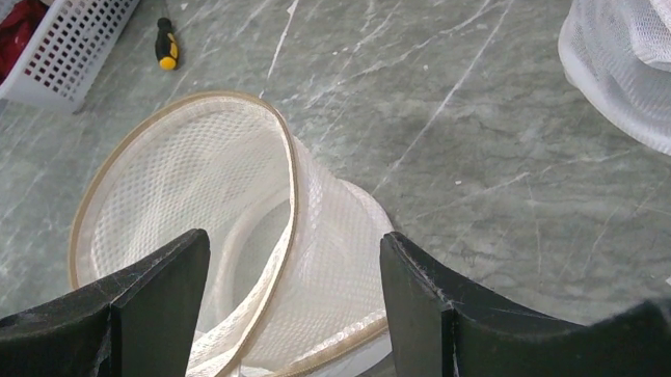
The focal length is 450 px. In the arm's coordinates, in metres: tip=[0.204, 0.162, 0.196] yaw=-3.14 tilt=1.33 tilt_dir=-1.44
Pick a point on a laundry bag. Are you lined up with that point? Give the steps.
Laundry bag: pixel (207, 176)
Spot straight below the gripper: (438, 315)
Offset right in the image: about -0.130 m
Offset up in the image: about 0.092 m
Image right, in the arm's axes = (cos(yaw), sin(yaw)) = (cos(-3.14), sin(-3.14)) = (-1.000, -0.002)
Image up, in the arm's axes = (-sin(yaw), cos(yaw)) = (0.002, -1.000)
Move = offset right * image right + offset up * image up = -0.130 * (-1.000, -0.002) + 0.092 * (0.002, -1.000) = (0.130, -0.092) m
Goal = tip + move = (0.204, 0.162) + (0.130, -0.092) = (0.334, 0.070) m
Distance to move = sqrt(0.130^2 + (-0.092)^2) = 0.159 m
Lined up (within 0.02 m)? 0.159 >= 0.02, so no
